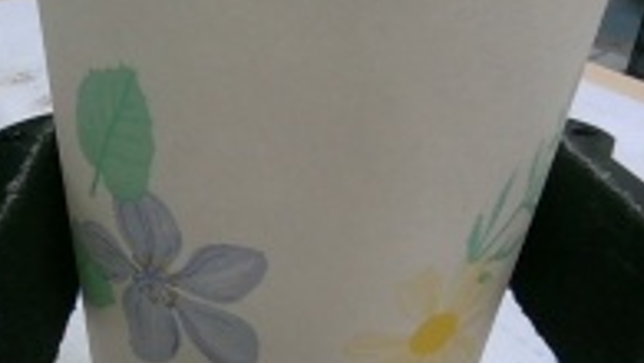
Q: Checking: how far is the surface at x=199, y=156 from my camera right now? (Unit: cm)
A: 6.0 cm
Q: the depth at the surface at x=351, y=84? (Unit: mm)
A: 56 mm
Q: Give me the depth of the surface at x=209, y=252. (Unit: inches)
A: 2.5 in
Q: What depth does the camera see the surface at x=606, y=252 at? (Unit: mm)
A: 80 mm
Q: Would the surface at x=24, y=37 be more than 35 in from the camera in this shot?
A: no
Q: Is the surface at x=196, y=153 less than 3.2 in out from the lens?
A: yes
